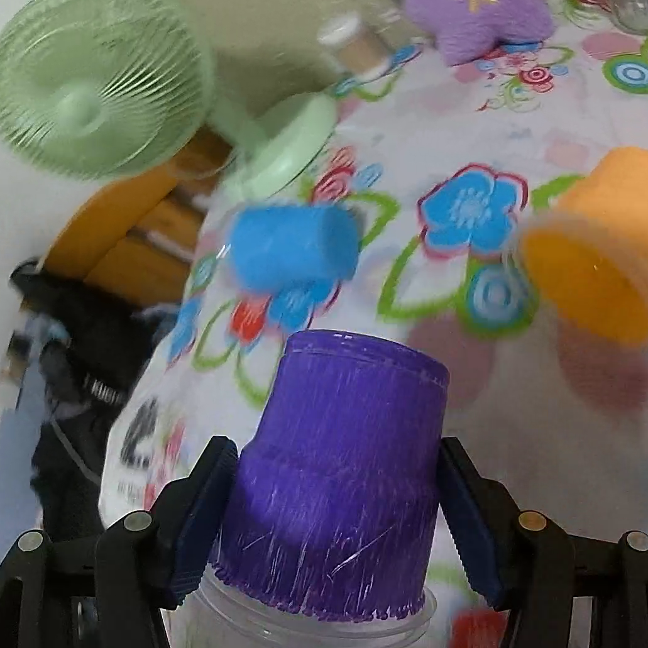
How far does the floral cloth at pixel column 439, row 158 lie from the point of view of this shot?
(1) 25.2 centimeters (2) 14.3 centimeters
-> (1) 25.2 centimeters
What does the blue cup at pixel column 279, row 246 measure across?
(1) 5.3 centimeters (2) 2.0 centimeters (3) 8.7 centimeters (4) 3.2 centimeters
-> (1) 5.3 centimeters
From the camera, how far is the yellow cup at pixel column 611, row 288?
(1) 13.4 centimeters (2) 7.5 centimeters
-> (1) 13.4 centimeters
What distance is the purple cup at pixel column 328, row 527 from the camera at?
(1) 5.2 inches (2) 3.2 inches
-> (2) 3.2 inches
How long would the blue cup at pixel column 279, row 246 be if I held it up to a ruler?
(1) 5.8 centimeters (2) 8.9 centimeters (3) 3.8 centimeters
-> (2) 8.9 centimeters
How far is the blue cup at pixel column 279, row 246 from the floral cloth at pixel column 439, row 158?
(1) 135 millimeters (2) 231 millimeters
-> (1) 135 millimeters
